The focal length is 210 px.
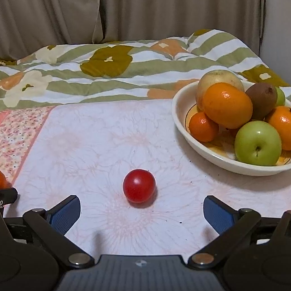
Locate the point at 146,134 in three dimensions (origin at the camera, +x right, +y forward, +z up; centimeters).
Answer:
(0.1, 28.1, 1.5)

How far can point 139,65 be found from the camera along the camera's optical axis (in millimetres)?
813

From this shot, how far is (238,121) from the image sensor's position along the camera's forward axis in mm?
209

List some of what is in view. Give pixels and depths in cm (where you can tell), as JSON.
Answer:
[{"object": "striped floral quilt", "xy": [109, 68], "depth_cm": 86.5}, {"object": "small red fruit", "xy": [139, 186], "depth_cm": 19.5}, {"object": "cream bowl", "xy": [207, 147]}]

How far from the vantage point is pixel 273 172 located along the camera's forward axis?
190 millimetres

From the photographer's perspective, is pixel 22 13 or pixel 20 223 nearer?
pixel 20 223

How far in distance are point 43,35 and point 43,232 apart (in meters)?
1.460

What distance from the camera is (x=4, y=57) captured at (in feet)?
4.025

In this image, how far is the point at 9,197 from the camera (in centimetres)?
19.2

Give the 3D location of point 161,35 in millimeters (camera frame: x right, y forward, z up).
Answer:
(106, 1229, 718)

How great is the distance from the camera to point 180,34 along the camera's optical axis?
122.5cm

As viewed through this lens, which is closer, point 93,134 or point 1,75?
point 93,134

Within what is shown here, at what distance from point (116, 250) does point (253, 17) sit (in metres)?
1.464

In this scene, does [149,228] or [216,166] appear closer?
[149,228]

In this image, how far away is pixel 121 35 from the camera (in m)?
1.216

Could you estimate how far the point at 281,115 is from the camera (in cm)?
21.8

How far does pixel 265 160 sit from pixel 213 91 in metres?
0.092

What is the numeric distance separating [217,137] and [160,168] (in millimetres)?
88
